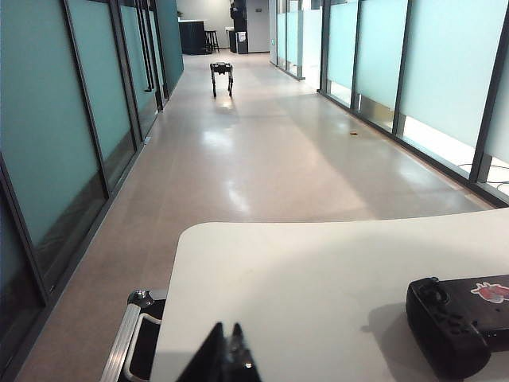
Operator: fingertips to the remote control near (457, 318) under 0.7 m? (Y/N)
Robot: Y.
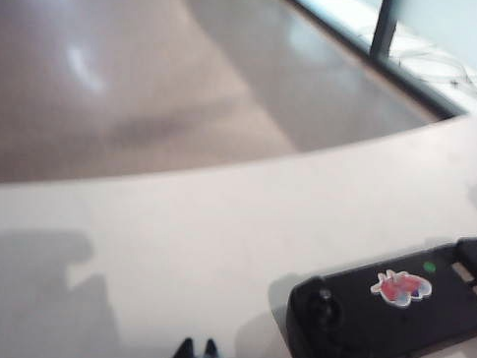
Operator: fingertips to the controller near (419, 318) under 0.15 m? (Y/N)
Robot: N.
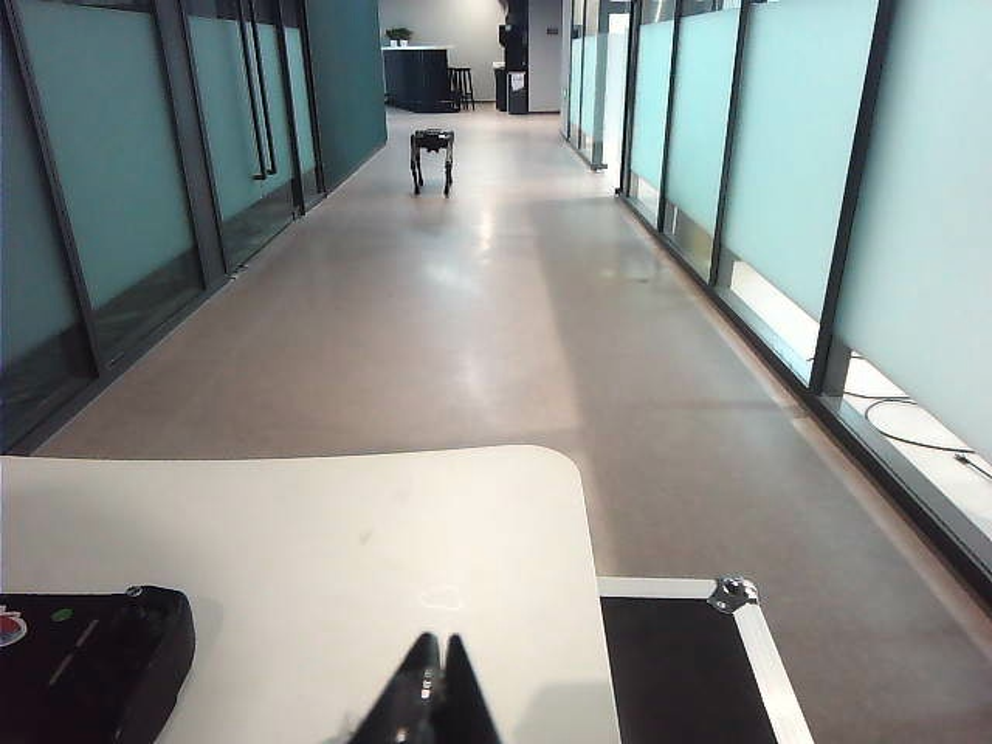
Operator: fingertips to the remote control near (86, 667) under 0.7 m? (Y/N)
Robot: Y.
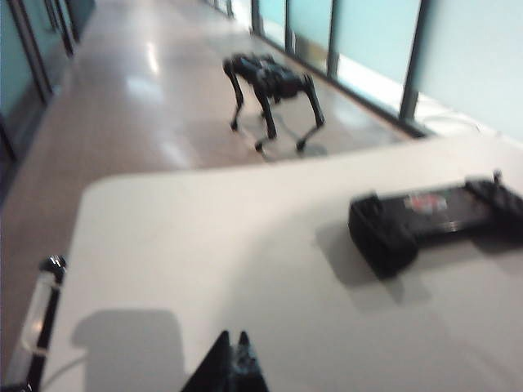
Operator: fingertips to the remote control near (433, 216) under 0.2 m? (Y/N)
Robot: N.
